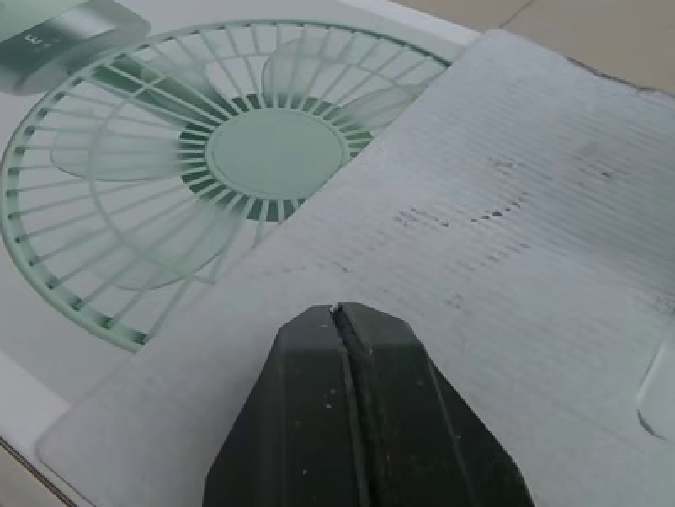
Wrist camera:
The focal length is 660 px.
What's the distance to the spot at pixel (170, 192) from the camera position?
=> Approximately 126 millimetres
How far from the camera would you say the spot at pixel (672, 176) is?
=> Approximately 139 millimetres
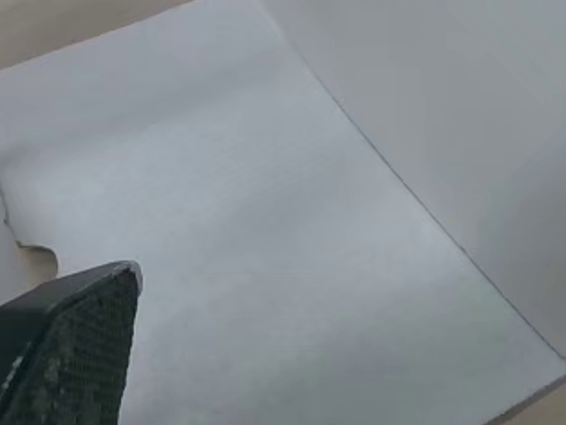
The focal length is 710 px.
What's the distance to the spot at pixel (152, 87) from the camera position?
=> Approximately 186 millimetres
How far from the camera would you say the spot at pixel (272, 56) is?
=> Approximately 187 millimetres
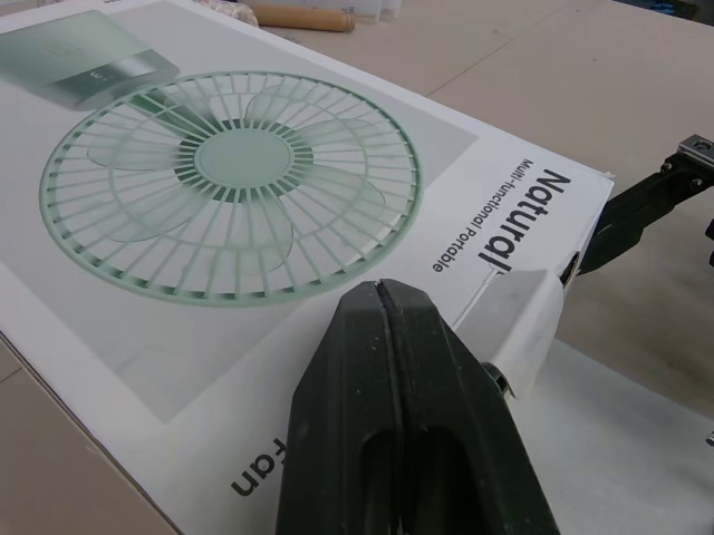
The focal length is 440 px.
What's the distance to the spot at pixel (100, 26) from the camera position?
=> Approximately 186 millimetres
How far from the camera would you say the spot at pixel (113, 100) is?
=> Approximately 147 millimetres
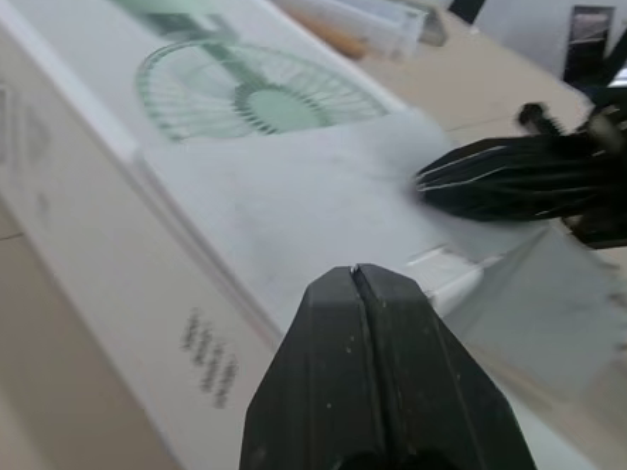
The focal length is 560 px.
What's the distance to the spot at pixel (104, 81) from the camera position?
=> Approximately 195 millimetres
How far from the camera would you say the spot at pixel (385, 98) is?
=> Approximately 264 millimetres
